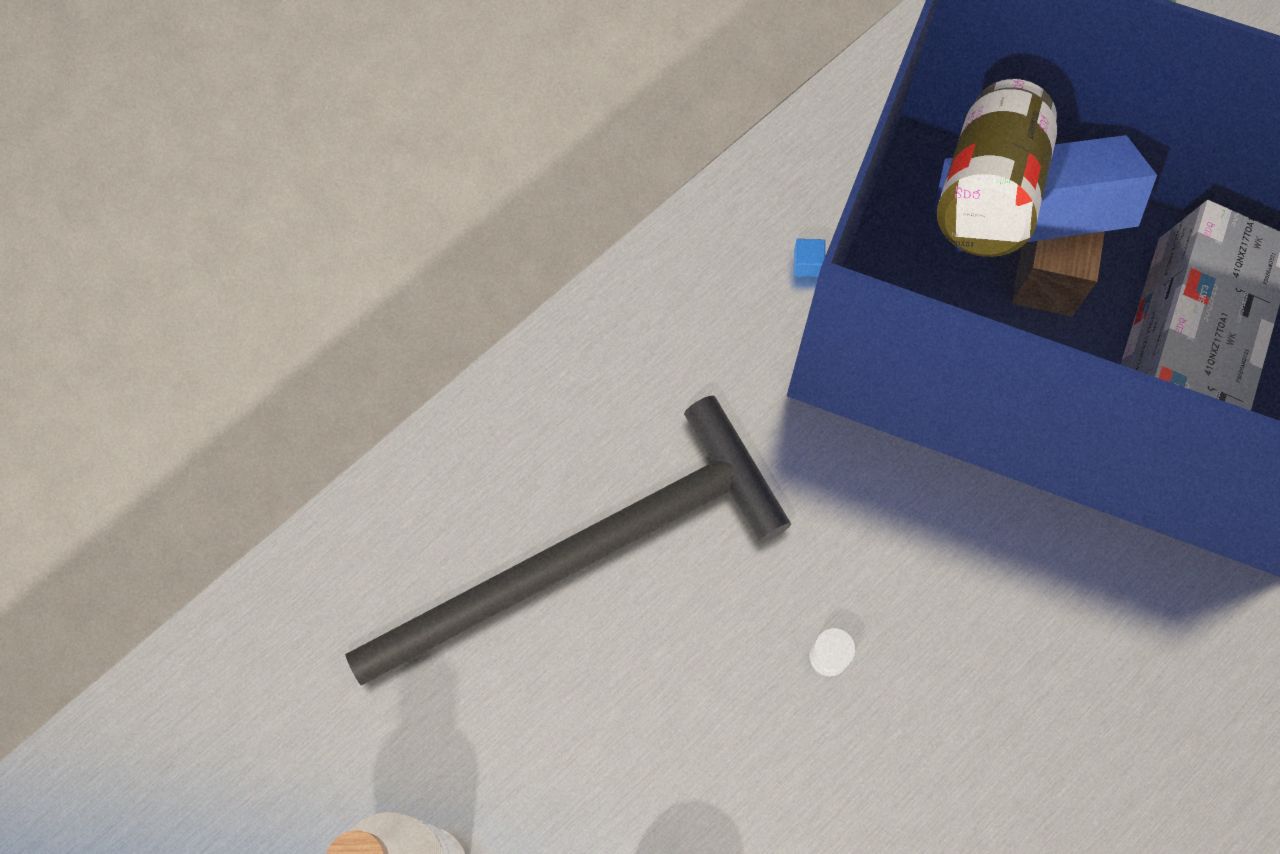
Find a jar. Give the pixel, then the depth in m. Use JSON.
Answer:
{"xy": [999, 169], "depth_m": 0.852}

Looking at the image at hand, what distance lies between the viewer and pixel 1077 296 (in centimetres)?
102.0

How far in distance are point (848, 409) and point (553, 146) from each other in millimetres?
977

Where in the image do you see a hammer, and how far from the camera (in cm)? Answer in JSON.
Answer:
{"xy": [592, 544], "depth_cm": 97.1}

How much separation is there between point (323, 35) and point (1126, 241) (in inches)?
49.50

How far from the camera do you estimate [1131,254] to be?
1.068m

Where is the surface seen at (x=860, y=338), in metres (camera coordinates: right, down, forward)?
(0.143, -0.057, 0.895)

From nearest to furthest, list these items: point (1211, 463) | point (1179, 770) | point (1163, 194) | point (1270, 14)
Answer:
point (1211, 463)
point (1179, 770)
point (1163, 194)
point (1270, 14)

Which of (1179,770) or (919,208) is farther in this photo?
(919,208)

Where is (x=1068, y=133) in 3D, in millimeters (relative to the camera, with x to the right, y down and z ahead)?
(323, -221, 1043)

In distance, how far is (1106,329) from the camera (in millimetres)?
1047

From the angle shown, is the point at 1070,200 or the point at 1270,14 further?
the point at 1270,14

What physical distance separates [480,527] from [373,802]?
203mm

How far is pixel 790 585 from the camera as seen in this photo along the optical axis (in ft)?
3.237

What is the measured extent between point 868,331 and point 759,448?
169 mm

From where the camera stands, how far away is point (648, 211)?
1.842 m

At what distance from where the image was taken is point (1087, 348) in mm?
1042

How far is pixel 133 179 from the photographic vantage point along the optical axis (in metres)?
1.862

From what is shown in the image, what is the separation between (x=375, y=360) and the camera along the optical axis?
69.83 inches
